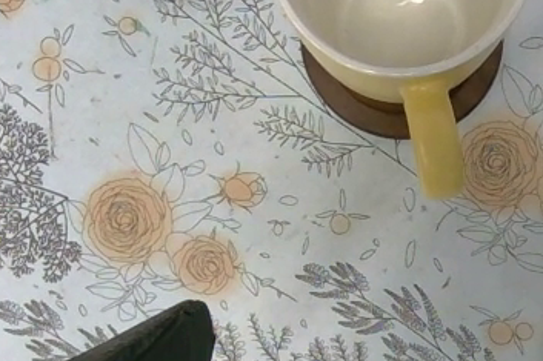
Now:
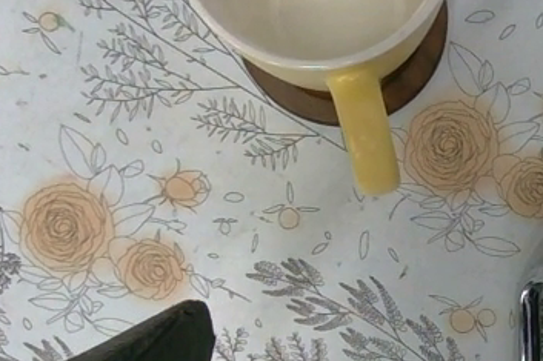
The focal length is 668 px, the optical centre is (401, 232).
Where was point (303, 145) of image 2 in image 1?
[358, 155]
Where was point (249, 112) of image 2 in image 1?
[309, 121]
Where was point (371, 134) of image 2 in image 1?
[439, 142]
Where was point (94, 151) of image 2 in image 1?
[160, 149]
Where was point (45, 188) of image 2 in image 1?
[110, 181]
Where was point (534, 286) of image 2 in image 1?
out of view
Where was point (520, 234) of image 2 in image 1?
out of view
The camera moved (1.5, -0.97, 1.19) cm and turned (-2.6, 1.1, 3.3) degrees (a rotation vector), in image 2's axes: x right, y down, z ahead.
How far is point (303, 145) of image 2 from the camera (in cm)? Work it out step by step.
Same point in image 1: (358, 155)
Lens distortion: small
Without the rotation = (358, 155) rotated by (2.6, -1.1, -3.3) degrees = (340, 127)
Parallax in x = 340 - 303 = 37 px
Pixels from centre = 340 - 401 = -61 px
Depth = (focal length * move right - pixels from centre * move ahead) / parallax = (668 * 1.5 - (-61) * 1.19) / 37 = (1002 - (-72.59)) / 37 = 1074.59 / 37 = 29.0 cm
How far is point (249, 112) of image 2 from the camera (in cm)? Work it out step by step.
Same point in image 1: (309, 121)
Lens distortion: small
Without the rotation = (309, 121) rotated by (2.6, -1.1, -3.3) degrees = (288, 95)
Parallax in x = 288 - 249 = 39 px
Pixels from centre = 288 - 401 = -113 px
Depth = (focal length * move right - pixels from centre * move ahead) / parallax = (668 * 1.5 - (-113) * 1.19) / 39 = (1002 - (-134.47)) / 39 = 1136.47 / 39 = 29.1 cm
